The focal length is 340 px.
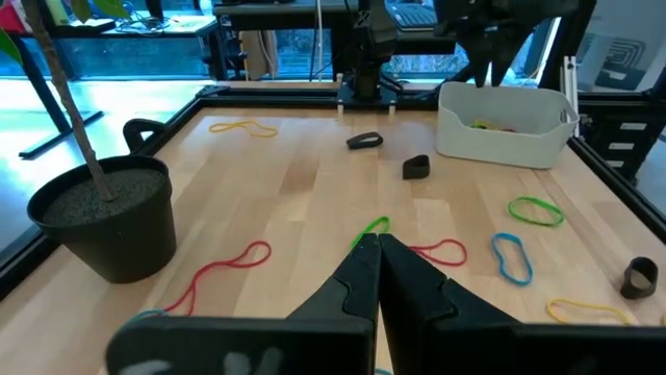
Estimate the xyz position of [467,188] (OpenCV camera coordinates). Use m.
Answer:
(0.188, -0.004, 0.480)

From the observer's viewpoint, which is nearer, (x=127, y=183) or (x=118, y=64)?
(x=127, y=183)

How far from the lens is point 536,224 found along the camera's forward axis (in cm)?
41.6

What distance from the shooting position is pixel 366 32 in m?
0.616

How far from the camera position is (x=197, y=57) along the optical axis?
3376 millimetres

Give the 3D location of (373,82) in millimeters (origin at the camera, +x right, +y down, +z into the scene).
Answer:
(76, -222, 691)

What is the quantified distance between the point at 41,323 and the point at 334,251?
0.958 ft

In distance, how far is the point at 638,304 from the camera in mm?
321

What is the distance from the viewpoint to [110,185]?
0.352 m

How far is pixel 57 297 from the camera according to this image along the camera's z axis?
1.116ft

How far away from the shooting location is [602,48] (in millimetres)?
1626

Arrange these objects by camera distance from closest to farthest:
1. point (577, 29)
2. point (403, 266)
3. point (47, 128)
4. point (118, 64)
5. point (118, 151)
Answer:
1. point (403, 266)
2. point (577, 29)
3. point (118, 151)
4. point (47, 128)
5. point (118, 64)

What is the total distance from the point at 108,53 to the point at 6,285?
392.8cm

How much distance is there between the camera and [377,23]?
61.1cm

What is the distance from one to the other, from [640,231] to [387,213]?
304mm

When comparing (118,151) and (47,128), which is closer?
(118,151)

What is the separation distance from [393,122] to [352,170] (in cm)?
19.1

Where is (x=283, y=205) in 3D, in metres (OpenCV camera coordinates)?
(-0.071, 0.020, 0.455)

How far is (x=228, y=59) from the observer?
95.74 inches

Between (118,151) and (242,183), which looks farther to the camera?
(118,151)

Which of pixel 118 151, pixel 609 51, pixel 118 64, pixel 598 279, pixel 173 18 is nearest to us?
pixel 598 279

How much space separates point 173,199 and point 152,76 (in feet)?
12.044

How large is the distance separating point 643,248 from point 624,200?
10.1 centimetres
